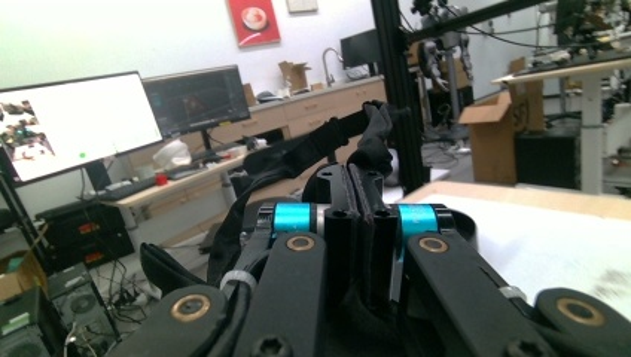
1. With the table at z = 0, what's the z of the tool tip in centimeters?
I'd estimate 20.6 centimeters.
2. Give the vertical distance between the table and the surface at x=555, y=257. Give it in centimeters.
Its height is 0.0 centimeters.
